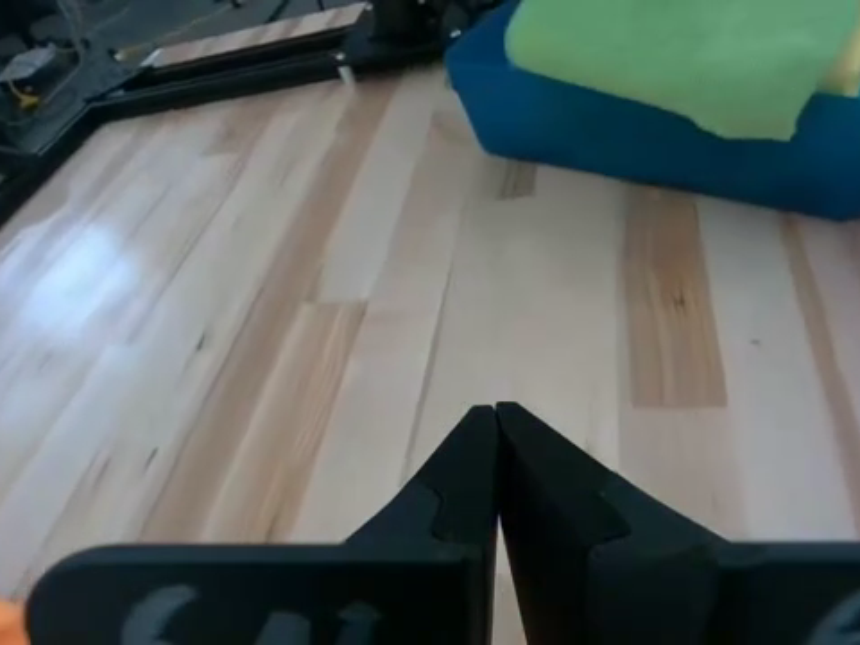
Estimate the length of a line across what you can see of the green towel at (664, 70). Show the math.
Physical size ≈ 14.2 cm
Endpoints: (524, 70), (830, 70)
Apparent size = 830 - 524 = 306 px
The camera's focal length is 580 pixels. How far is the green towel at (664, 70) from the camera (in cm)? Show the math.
Distance = focal length · physical size / apparent size = 580 · 14.2 / 306 = 26.9 cm
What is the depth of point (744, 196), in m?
0.301
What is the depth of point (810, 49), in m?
0.250
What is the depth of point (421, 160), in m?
0.420
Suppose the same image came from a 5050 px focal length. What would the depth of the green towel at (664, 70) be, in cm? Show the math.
Distance = focal length · physical size / apparent size = 5050 · 14.2 / 306 = 234.3 cm
